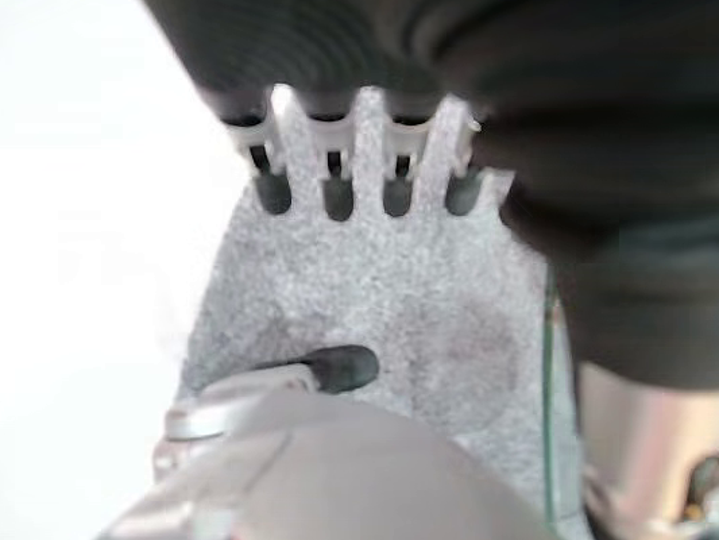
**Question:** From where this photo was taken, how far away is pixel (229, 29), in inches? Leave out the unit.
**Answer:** 2.6

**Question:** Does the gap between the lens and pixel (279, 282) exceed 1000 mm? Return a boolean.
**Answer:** false

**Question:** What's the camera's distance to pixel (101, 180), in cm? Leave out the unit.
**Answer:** 69.2

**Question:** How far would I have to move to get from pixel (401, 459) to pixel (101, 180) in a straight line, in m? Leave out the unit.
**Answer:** 0.755

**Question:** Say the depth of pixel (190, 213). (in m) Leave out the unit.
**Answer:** 0.689

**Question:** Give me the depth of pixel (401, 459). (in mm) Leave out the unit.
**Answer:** 88

